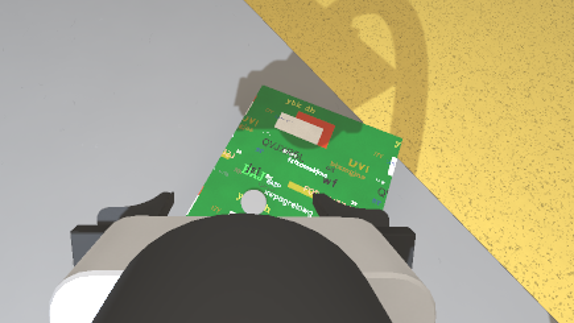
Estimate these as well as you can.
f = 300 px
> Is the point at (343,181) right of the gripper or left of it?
Right for the point at (343,181).
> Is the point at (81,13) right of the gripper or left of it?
Left for the point at (81,13).
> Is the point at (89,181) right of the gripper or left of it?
Left for the point at (89,181).
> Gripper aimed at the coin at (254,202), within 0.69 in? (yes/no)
no
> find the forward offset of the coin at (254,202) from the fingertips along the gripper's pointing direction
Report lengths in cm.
6.4 cm.
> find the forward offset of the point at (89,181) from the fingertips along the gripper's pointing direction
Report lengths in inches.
About 4.0 in.
